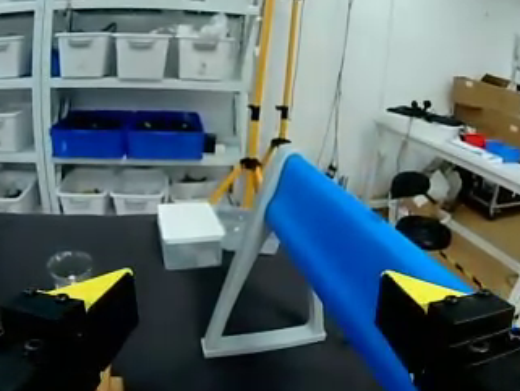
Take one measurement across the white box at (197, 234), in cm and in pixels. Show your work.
Physical size ≈ 11.1 cm
Endpoints: (160, 238), (226, 232)
Size in the image = √((226 - 160)² + (238 - 232)²) = 66 px
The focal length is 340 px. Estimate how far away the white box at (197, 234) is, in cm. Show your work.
Depth = focal length × physical size / size in the image = 340 × 11.1 / 66 = 57.2 cm
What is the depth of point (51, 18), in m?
1.433
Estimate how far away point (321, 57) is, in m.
2.462
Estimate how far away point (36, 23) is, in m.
1.415
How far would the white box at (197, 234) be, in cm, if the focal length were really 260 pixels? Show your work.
Depth = focal length × physical size / size in the image = 260 × 11.1 / 66 = 43.7 cm
